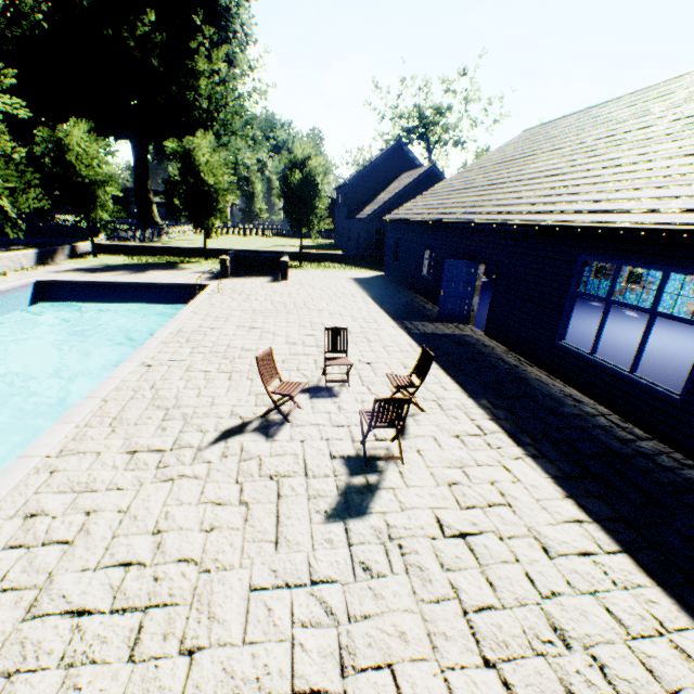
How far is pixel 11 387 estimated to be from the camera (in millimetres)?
10555

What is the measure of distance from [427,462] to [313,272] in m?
18.5

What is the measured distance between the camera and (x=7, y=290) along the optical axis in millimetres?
13938

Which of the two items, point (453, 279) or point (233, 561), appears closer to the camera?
point (233, 561)

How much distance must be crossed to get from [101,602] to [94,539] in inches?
30.9

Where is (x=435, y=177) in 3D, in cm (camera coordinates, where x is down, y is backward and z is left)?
(-1387, -2836, -722)

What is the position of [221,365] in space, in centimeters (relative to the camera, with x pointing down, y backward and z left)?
(44, -798, 288)

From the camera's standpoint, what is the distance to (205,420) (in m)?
5.88

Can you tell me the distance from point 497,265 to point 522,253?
112 centimetres

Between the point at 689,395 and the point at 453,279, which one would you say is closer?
the point at 689,395

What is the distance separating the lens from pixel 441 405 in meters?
6.82

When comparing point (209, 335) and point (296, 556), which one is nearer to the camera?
point (296, 556)

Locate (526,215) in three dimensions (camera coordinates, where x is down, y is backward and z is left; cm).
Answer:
(-355, -934, -483)

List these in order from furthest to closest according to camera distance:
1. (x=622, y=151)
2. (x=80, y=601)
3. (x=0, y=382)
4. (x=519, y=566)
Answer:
1. (x=0, y=382)
2. (x=622, y=151)
3. (x=519, y=566)
4. (x=80, y=601)

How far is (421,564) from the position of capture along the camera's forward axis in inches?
142

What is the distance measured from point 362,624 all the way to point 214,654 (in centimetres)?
123

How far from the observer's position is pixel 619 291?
17.4 meters

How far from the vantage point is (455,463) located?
5.17 metres

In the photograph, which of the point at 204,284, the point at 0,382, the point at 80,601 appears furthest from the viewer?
the point at 204,284

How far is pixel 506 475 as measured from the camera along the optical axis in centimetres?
498

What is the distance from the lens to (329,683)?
264 cm

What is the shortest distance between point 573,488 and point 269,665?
4.31 m

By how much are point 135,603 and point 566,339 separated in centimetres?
1254
